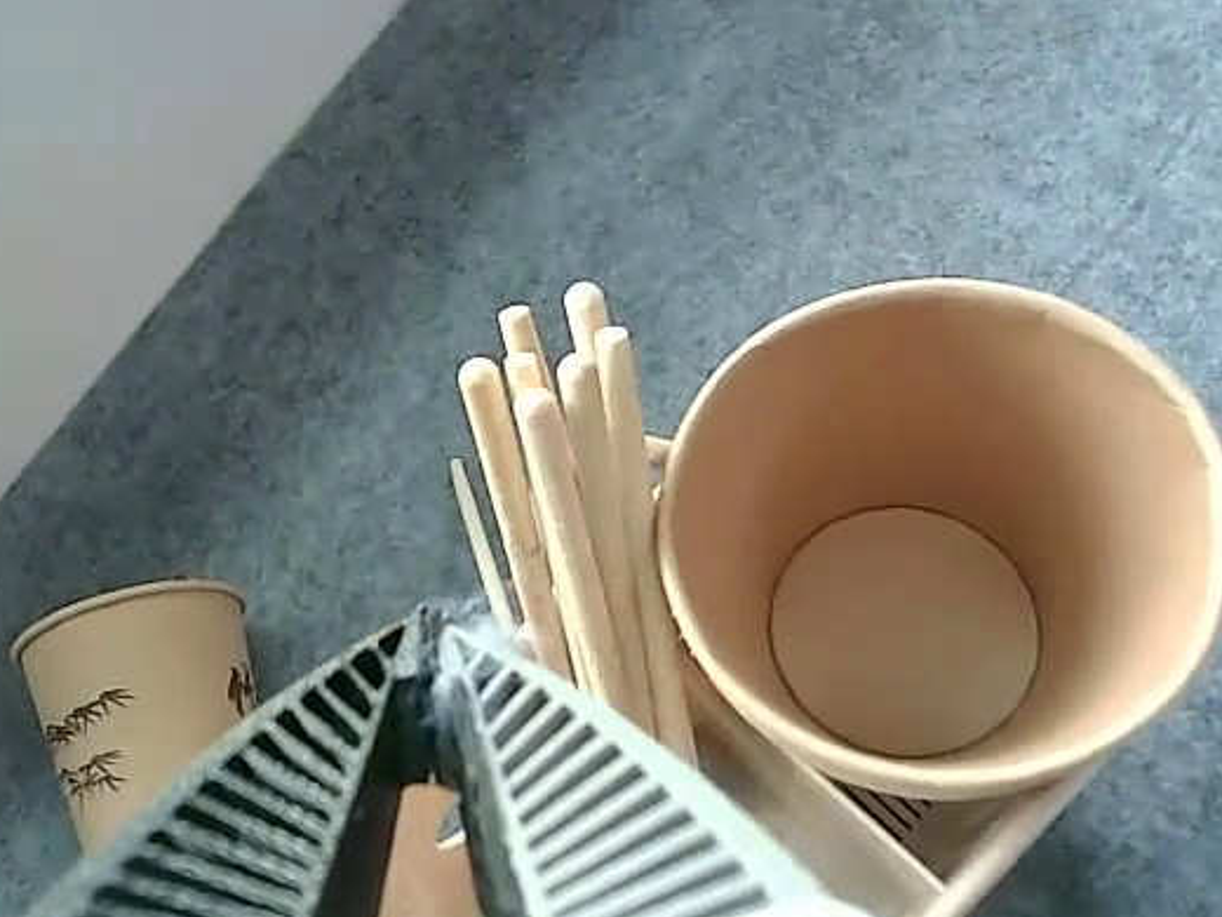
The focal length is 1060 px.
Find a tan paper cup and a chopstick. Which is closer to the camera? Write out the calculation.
Tan paper cup: pixel (948, 516), depth ≈ 22.5 cm
Chopstick: pixel (468, 504), depth ≈ 37.2 cm
Depths: 22.5 < 37.2
Closer to the camera: tan paper cup
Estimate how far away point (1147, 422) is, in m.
0.150
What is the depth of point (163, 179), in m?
0.431
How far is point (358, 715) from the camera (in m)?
0.117
